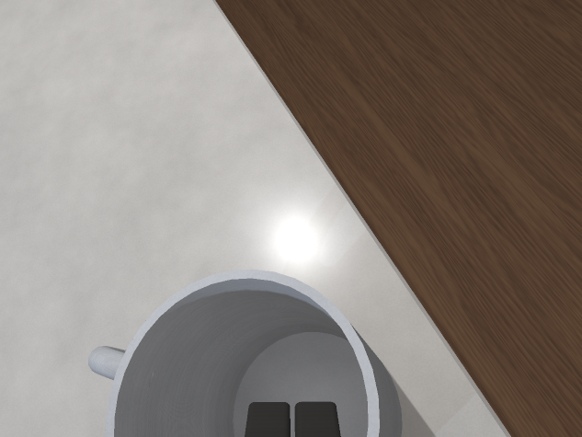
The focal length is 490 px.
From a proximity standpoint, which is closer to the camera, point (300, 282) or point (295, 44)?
point (300, 282)

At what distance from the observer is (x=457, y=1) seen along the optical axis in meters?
1.281

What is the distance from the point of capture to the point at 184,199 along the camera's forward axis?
0.983 ft

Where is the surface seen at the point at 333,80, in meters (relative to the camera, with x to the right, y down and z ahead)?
(0.112, -0.366, 1.289)

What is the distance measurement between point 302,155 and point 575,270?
34.58 inches

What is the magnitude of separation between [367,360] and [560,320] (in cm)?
94.9

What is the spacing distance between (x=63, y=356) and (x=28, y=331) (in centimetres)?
3.2

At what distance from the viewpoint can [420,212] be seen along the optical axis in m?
1.087

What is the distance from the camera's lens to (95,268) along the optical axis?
0.976 ft

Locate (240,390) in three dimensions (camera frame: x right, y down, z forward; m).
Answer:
(-0.025, 0.085, 0.242)

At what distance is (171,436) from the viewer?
0.178 meters

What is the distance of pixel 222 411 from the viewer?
0.743 ft

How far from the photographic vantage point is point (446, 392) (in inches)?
8.70

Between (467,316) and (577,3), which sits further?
(577,3)

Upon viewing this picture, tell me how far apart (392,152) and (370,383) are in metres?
1.072

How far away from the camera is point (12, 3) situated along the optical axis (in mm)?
428

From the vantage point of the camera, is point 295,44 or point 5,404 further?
point 295,44
